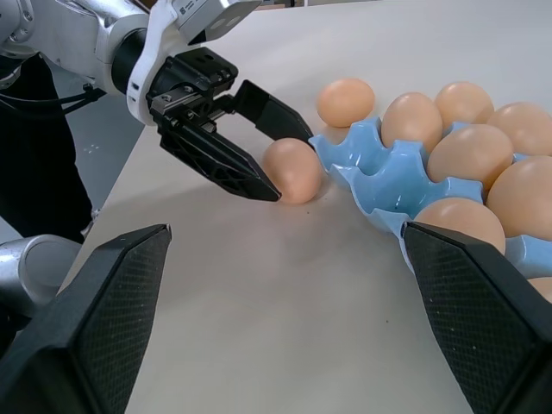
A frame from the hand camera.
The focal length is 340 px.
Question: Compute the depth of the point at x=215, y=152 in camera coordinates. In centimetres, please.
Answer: around 19.6 centimetres

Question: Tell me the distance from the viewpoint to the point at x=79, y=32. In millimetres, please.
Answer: around 216 millimetres

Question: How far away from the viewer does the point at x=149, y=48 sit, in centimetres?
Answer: around 20.0 centimetres

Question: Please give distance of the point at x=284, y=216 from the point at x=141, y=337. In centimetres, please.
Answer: around 15.7 centimetres

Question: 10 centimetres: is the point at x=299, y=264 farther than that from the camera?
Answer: yes

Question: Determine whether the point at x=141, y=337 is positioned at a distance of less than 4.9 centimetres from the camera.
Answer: no

